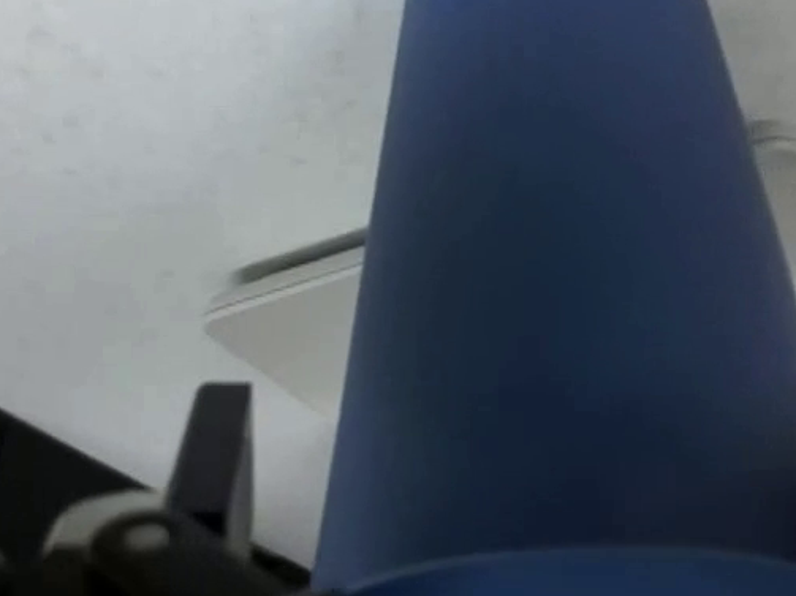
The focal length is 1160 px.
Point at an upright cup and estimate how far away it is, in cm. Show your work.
Location: (583, 250)
Endpoints: (345, 361), (780, 239)
Apparent size = √((780 − 345)² + (361 − 239)²) = 452 px
True size ≈ 7.0 cm
Depth = focal length × true size ÷ apparent size = 1160 × 7.0 ÷ 452 = 18.0 cm
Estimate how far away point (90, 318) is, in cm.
39.6
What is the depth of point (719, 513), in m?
0.141
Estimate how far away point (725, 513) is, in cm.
14.1
